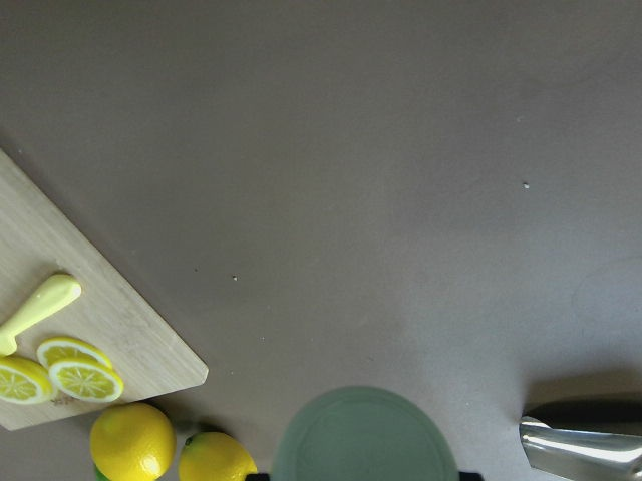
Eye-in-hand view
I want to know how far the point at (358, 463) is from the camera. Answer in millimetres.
about 169 mm
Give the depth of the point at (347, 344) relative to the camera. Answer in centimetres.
about 37.2 cm
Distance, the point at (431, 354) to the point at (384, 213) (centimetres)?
about 14.5 cm
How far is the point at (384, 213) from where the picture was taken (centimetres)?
about 29.0 cm
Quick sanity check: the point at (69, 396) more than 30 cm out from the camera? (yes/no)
yes
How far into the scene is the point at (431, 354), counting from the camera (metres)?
about 0.373 m
